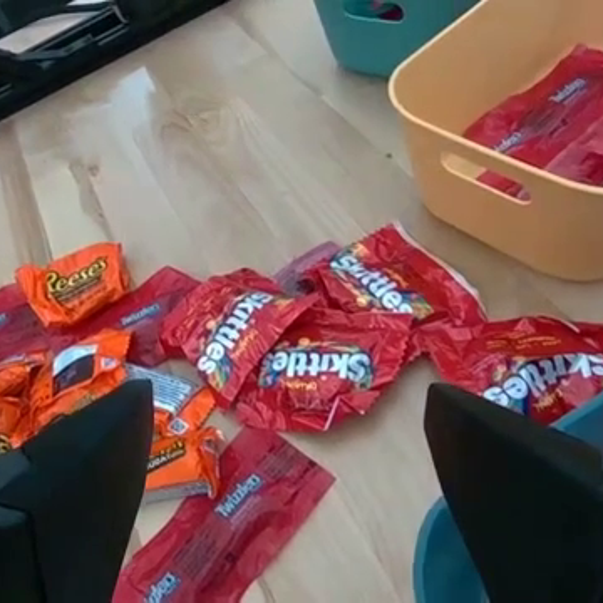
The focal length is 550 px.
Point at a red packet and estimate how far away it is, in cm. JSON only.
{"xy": [218, 543], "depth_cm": 24.3}
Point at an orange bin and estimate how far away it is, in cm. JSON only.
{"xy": [580, 231], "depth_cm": 23.3}
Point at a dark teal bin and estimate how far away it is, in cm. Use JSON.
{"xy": [376, 41], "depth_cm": 37.5}
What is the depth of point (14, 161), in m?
0.49
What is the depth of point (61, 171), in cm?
45.8
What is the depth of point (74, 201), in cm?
42.9
